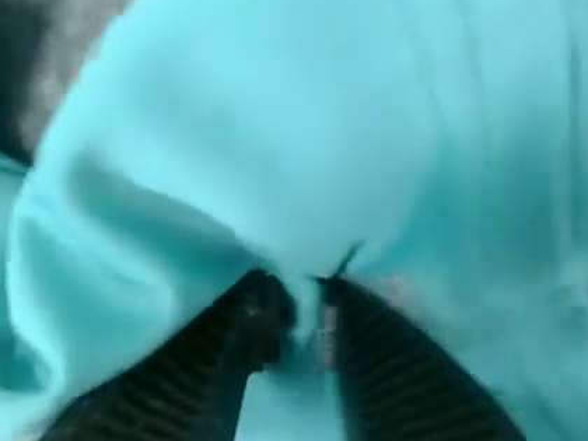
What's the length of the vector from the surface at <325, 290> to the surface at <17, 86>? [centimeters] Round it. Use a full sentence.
The estimated distance from the surface at <17, 86> to the surface at <325, 290> is 6 cm.
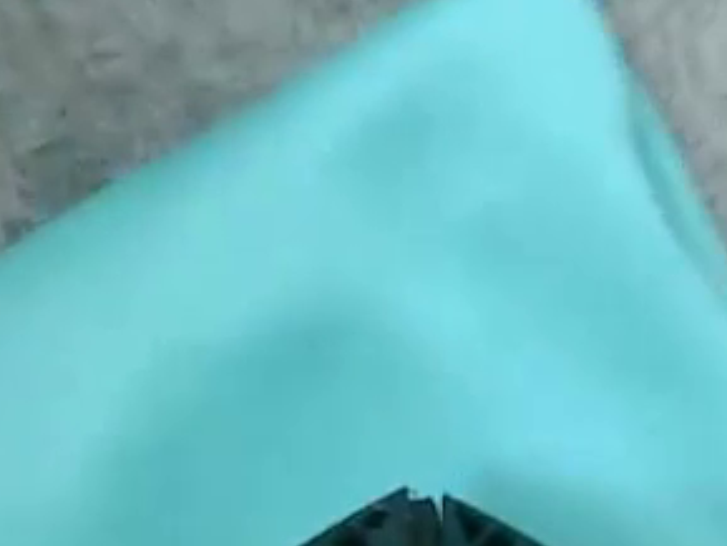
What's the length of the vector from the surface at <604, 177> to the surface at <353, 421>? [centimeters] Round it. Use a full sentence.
The estimated distance from the surface at <353, 421> to the surface at <604, 177> is 5 cm.
